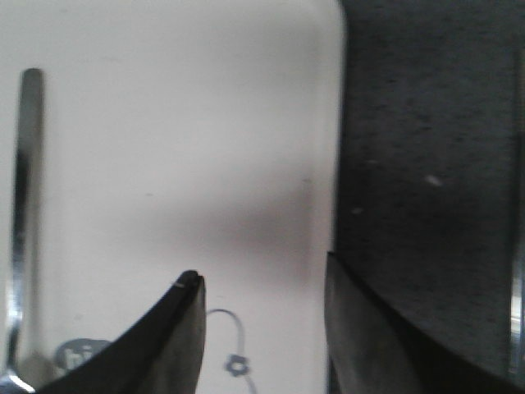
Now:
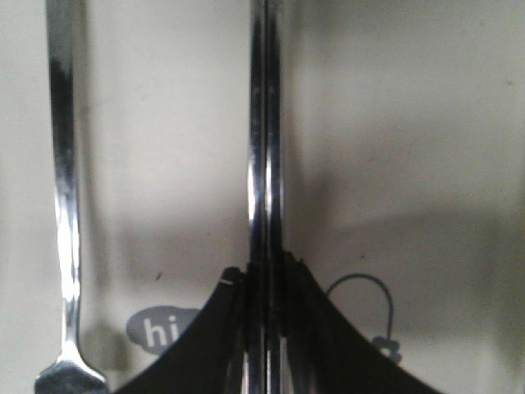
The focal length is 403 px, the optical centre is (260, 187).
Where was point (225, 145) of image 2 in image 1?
[126, 225]
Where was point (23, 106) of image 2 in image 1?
out of view
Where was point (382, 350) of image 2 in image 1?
[236, 364]
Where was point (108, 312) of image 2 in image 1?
[43, 345]
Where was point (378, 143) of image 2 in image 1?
[225, 221]
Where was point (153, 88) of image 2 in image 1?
[80, 191]
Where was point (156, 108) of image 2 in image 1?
[81, 203]
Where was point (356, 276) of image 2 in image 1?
[216, 311]
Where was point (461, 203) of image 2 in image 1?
[280, 258]
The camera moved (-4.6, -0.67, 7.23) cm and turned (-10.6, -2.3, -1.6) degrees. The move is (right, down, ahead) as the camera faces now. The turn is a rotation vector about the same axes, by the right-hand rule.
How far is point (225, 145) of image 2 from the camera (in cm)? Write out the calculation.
Same point in image 1: (126, 225)
Lens distortion: small
With the camera's turn undone = (126, 225) rotated by (10.6, 2.3, 1.6) degrees = (144, 147)
Parallax in x = 144 - 225 = -81 px
Pixels from centre = 144 - 260 = -116 px
Depth = (focal length * move right - pixels from centre * move ahead) / parallax = (403 * (-4.6) - (-116) * 7.23) / (-81) = (-1853.8 - (-838.68)) / (-81) = -1015.12 / (-81) = 12.5 cm
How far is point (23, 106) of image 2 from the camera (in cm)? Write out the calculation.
Same point in image 1: out of view, so can't triangulate
Depth by eye ~ 12.6 cm
